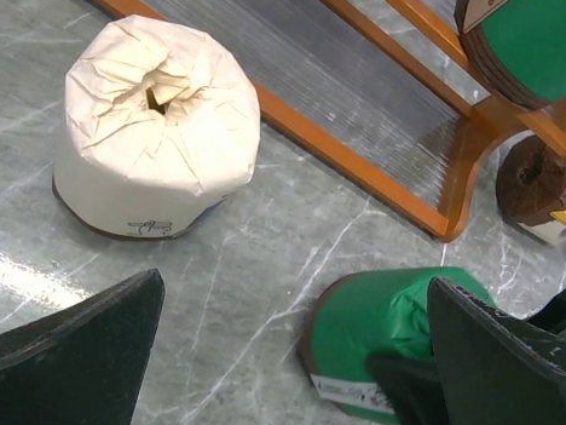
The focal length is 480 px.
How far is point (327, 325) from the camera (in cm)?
34.1
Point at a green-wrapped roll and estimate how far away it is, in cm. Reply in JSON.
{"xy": [370, 312], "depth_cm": 30.3}
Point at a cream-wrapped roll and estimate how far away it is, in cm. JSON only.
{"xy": [159, 139], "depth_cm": 25.9}
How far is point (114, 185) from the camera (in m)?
0.257
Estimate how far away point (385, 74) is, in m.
0.538
